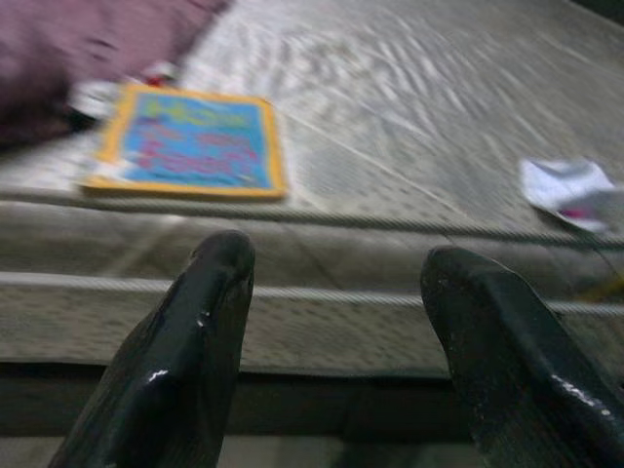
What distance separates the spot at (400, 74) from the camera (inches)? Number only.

24.7

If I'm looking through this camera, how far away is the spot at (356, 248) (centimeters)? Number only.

34.8

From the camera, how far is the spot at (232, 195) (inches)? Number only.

13.6

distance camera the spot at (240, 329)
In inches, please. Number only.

3.5

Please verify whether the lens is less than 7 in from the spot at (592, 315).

No

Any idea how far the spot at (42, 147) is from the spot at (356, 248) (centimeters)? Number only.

31.2

